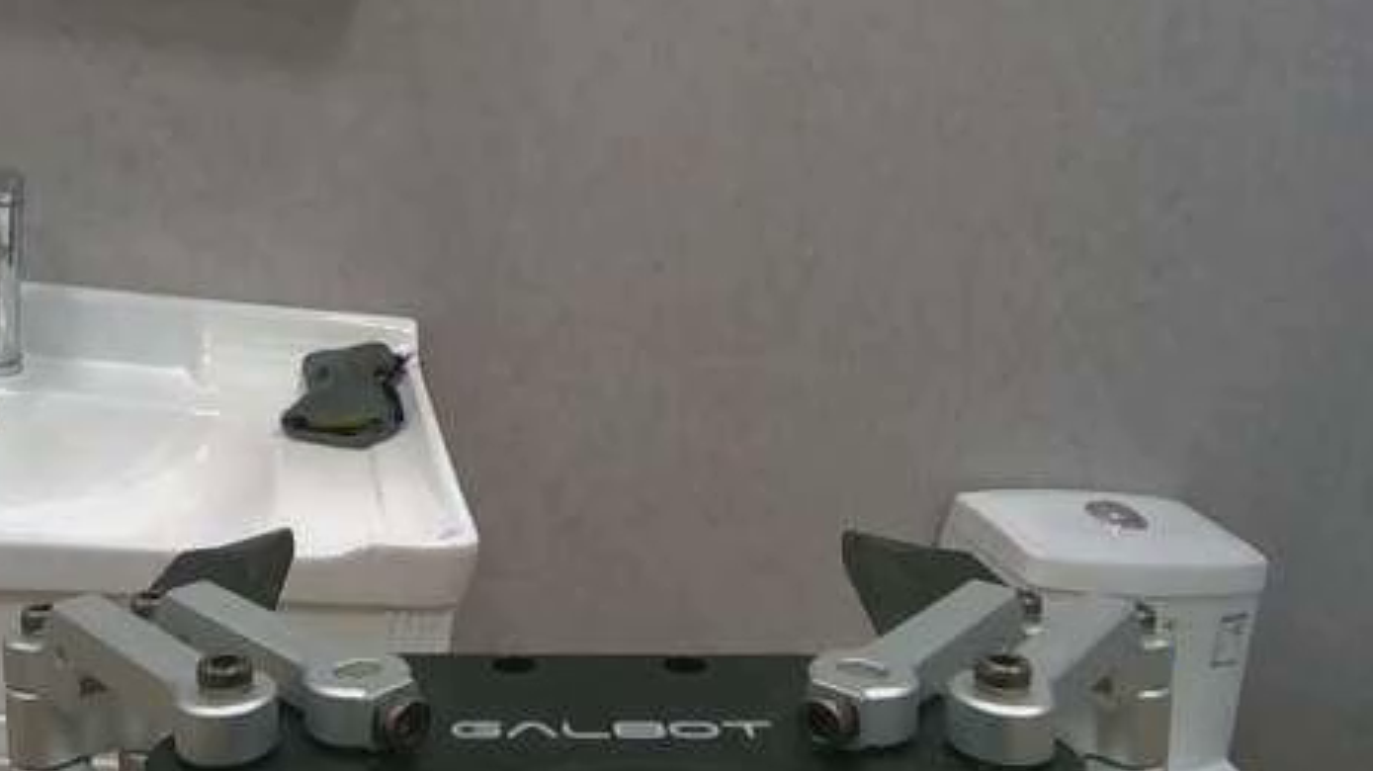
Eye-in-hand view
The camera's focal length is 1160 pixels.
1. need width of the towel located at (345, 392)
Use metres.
0.091 m.
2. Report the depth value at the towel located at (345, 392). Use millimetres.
985 mm.
